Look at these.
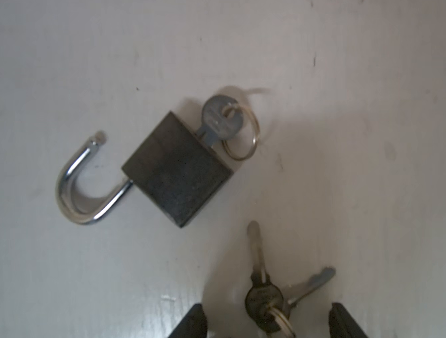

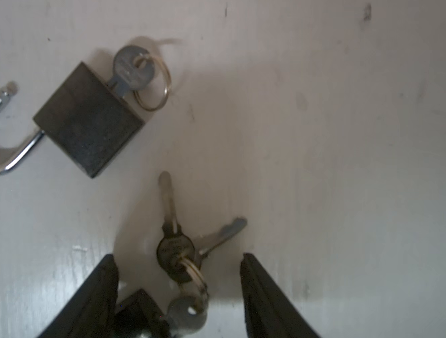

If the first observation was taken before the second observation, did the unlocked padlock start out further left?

no

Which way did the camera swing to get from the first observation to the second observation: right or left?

right

